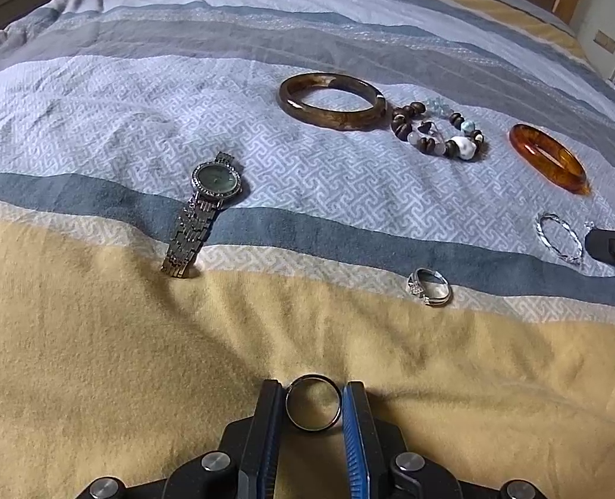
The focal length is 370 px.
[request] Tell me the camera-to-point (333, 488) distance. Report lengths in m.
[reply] Around 0.091 meters
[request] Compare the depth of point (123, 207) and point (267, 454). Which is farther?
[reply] Point (123, 207)
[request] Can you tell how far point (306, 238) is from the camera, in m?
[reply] Around 0.153 meters
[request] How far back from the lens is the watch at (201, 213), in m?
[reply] Around 0.155 meters
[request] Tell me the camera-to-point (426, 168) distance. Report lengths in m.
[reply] Around 0.199 meters
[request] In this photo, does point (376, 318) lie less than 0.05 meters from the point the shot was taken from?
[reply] No
